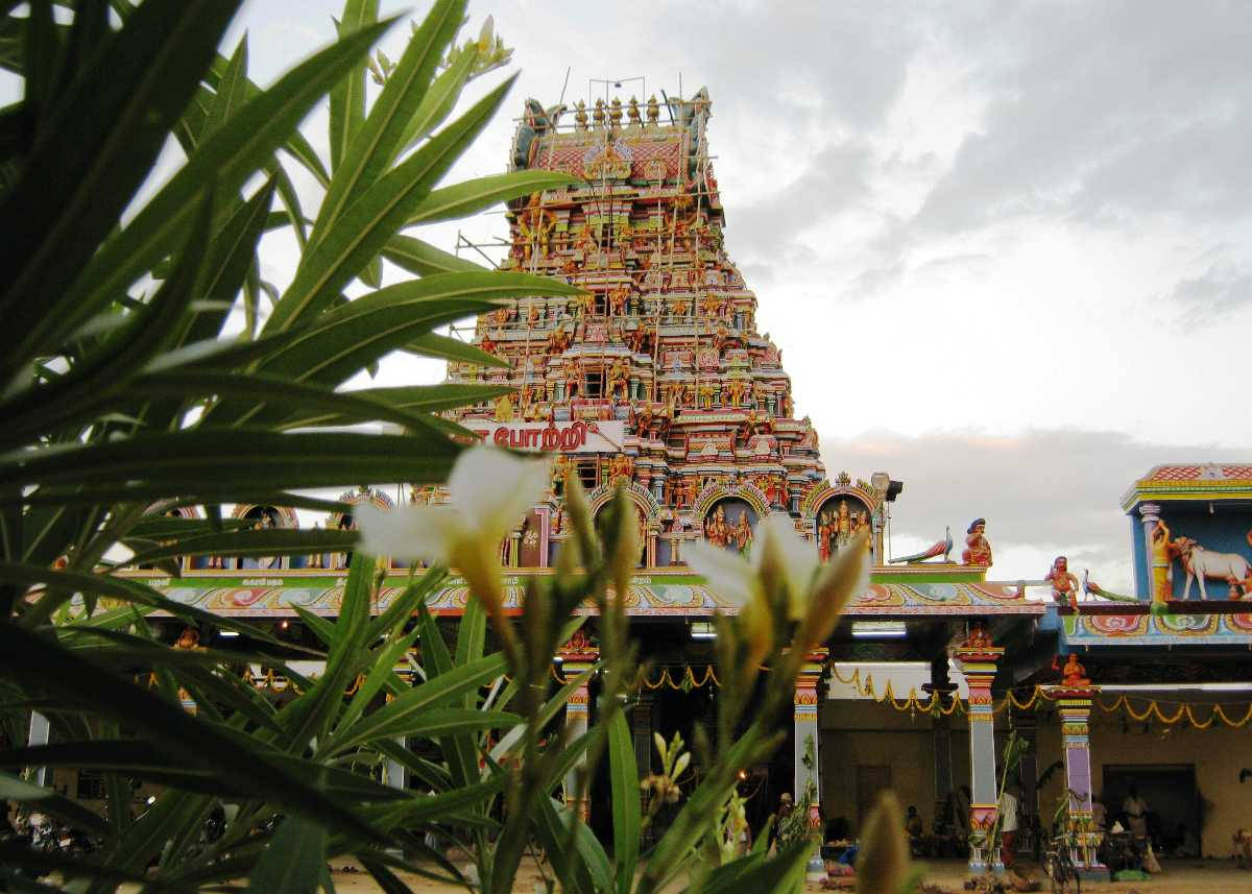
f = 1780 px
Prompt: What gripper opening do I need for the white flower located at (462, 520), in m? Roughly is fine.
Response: From the image, the width of the white flower located at (462, 520) is estimated at 0.05 m.

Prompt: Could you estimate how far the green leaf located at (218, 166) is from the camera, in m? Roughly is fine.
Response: Seen from the camera, the green leaf located at (218, 166) lies at a depth of 0.44 m.

